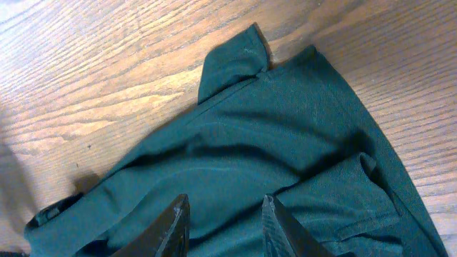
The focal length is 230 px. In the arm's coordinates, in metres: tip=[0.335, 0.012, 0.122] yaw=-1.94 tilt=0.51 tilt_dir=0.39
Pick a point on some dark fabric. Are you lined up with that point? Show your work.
Dark fabric: at (280, 135)
Where the gripper would land: (276, 156)
Error right in the image ~ 0.002 m
Error up in the image ~ 0.019 m
Image right, in the arm's axes = (cos(yaw), sin(yaw)) = (cos(-1.94), sin(-1.94)) = (-0.361, -0.933)
Image up, in the arm's axes = (-sin(yaw), cos(yaw)) = (0.933, -0.361)
Move = error right * image right + error up * image up = 0.002 * (-0.361, -0.933) + 0.019 * (0.933, -0.361) = (0.017, -0.009) m
Goal = tip + move = (0.335, 0.012) + (0.017, -0.009) = (0.352, 0.003) m
Distance to move = sqrt(0.017**2 + (-0.009)**2) = 0.019 m
Lined up (within 0.02 m)? 0.019 < 0.02, so yes
